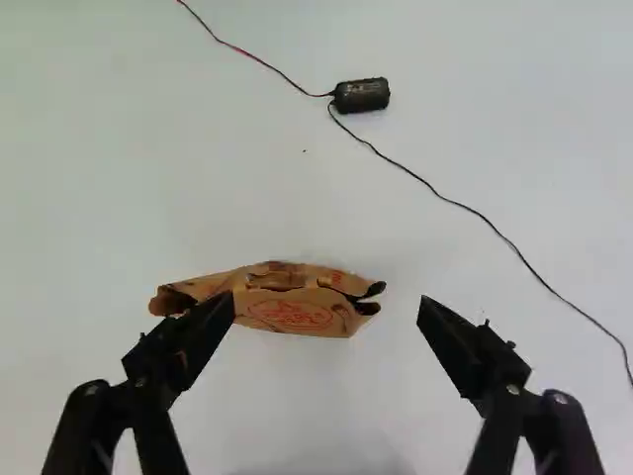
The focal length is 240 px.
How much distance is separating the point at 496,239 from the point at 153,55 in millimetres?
1347

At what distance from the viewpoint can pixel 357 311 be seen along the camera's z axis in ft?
1.250

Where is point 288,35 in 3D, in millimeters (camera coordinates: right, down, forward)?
(-137, -787, 864)

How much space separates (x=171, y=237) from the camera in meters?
0.722

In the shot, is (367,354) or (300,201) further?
(300,201)

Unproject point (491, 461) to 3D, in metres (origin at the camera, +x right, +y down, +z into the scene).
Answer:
(0.057, 0.073, 0.078)

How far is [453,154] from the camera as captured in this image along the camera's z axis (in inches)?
30.49

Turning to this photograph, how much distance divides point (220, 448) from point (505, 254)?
38.26 inches

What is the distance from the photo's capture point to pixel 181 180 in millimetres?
757

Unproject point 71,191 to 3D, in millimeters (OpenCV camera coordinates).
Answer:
(-826, -183, 750)

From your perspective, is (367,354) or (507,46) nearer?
(367,354)

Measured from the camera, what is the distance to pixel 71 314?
67.6cm

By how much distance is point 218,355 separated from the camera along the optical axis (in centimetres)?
65.9

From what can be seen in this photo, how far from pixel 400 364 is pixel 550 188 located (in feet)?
2.428

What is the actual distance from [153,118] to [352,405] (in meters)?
1.103

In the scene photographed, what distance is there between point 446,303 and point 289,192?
580 millimetres

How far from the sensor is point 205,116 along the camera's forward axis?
802mm

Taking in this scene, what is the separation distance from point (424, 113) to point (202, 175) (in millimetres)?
773

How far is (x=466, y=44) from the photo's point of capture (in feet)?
2.817

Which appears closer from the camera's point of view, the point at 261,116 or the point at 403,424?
the point at 403,424

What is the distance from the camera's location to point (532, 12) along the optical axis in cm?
89.1
